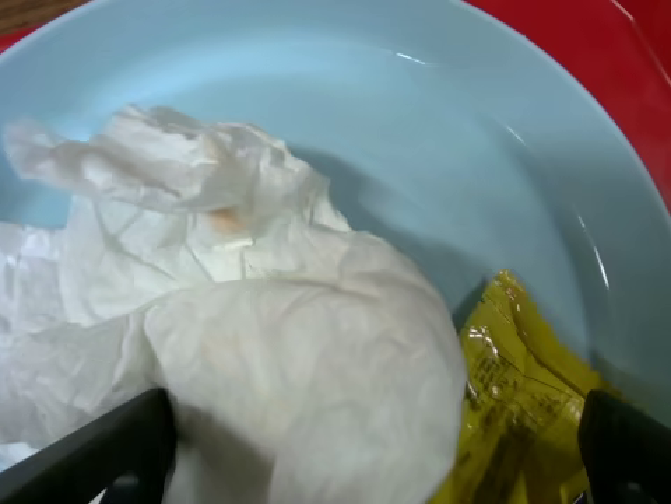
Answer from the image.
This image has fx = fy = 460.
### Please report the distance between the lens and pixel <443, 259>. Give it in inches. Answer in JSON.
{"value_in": 4.8}

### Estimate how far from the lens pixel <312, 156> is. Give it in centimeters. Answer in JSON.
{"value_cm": 13.0}

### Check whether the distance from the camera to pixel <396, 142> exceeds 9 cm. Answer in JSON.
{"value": true}

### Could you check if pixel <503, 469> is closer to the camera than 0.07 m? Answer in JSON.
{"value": false}

